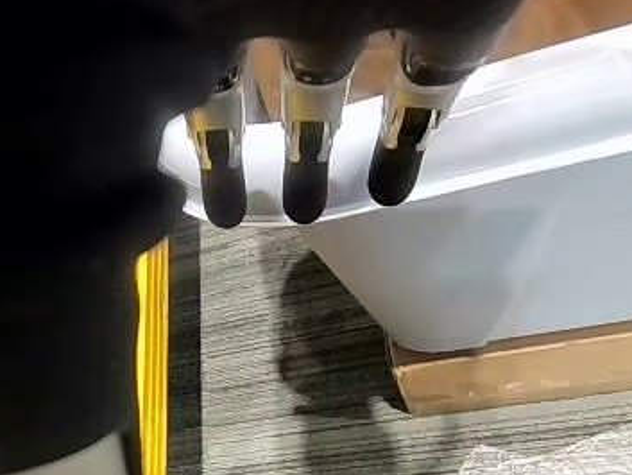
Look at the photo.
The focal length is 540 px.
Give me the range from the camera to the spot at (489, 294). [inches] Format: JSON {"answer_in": 12.8}
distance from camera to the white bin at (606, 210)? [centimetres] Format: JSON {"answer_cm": 24.1}
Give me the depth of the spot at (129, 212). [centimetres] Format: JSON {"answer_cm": 5.6}
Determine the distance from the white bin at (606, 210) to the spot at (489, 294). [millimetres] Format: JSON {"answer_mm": 97}
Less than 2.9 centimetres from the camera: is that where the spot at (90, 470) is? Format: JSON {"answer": false}
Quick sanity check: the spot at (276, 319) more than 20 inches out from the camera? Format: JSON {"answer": true}
